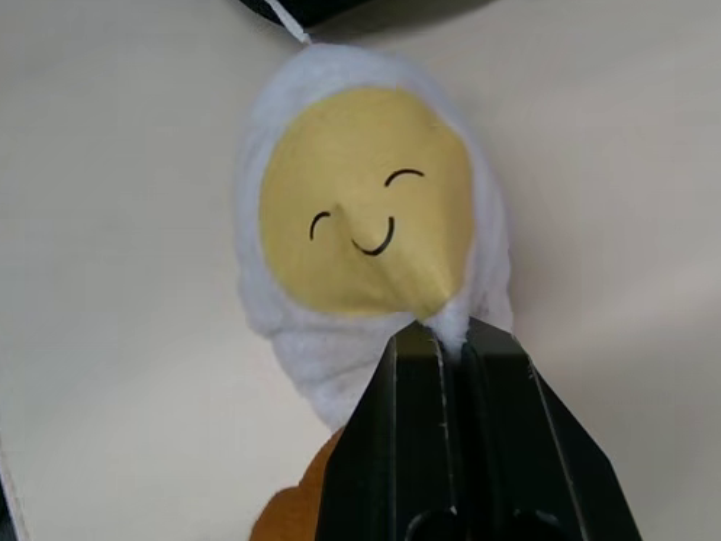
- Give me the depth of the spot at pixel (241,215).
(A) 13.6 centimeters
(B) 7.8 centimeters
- (A) 13.6 centimeters
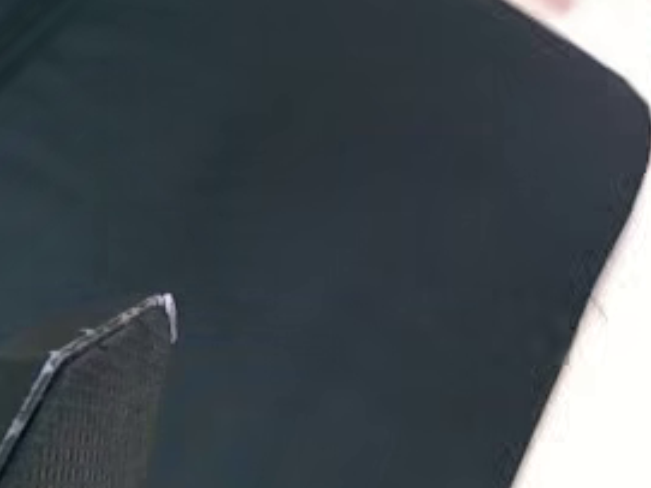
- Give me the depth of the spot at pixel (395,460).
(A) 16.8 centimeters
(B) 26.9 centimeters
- (B) 26.9 centimeters
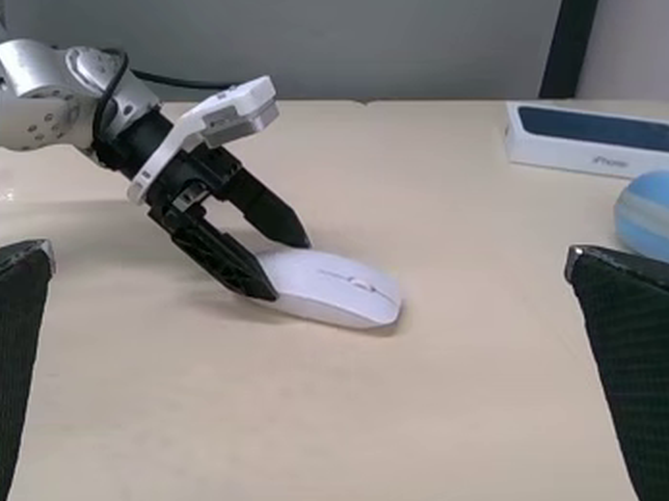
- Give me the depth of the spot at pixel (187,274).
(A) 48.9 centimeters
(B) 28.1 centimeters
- (A) 48.9 centimeters
